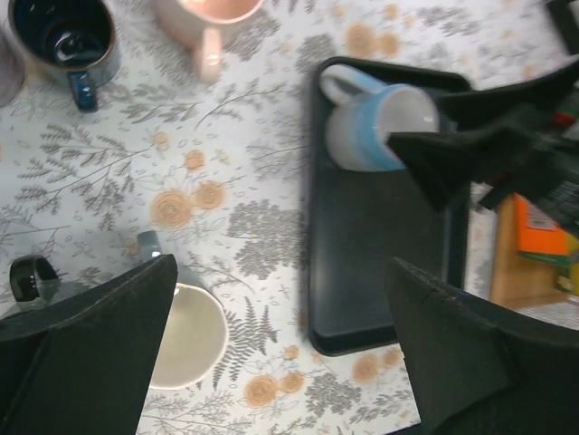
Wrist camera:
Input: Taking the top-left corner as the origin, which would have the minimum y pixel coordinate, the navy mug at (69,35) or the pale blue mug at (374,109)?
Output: The navy mug
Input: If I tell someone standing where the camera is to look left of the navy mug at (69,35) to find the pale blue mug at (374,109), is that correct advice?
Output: No
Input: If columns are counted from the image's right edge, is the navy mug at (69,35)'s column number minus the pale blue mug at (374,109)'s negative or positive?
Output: Positive
